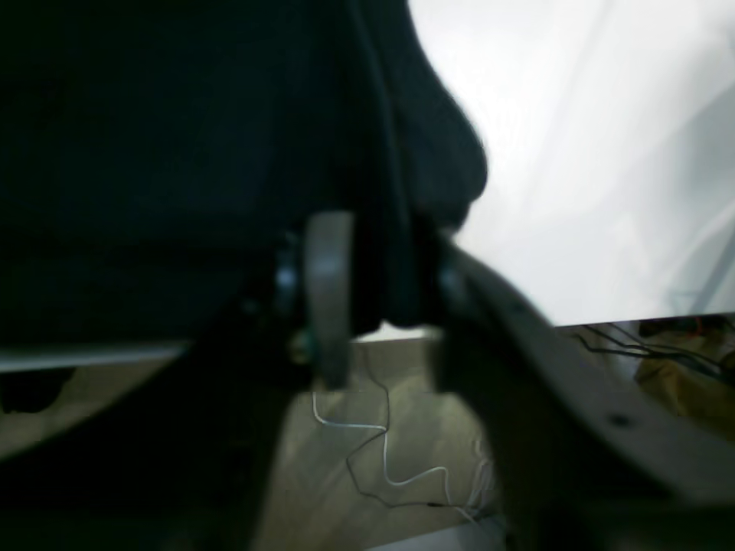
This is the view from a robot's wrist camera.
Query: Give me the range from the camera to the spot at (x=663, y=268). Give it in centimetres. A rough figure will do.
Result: 21 centimetres or so.
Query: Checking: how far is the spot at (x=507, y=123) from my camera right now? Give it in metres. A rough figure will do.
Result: The depth is 0.16 metres.
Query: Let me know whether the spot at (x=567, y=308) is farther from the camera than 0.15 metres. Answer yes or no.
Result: yes
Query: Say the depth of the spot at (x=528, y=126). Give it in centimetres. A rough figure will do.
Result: Estimated at 16 centimetres.
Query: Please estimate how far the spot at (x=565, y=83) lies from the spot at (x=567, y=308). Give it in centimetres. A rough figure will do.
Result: Somewhere around 10 centimetres.
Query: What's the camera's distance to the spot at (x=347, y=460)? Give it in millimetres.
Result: It's about 1033 millimetres away.
